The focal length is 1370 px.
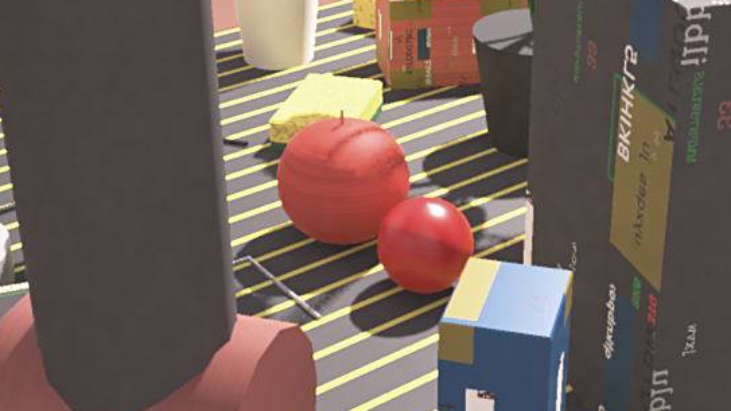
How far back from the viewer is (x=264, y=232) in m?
0.886

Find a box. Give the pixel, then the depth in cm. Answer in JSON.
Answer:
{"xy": [664, 170], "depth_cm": 58.7}

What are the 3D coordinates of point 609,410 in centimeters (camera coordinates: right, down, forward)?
(12.2, 10.2, 68.4)

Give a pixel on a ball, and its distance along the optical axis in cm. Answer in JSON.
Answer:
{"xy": [424, 244], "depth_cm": 78.2}

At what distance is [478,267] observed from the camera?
48.1cm

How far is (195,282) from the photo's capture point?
0.412 meters

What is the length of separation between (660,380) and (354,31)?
638 mm

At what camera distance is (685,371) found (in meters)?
0.636

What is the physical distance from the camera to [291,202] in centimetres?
84.1

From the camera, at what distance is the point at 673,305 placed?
61.6cm

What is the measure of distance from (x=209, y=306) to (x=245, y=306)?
1.271 feet

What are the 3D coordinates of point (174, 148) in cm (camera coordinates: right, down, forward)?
(-5.4, -1.6, 38.8)

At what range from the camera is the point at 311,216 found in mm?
835

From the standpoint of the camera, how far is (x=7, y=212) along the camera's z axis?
91.6 cm
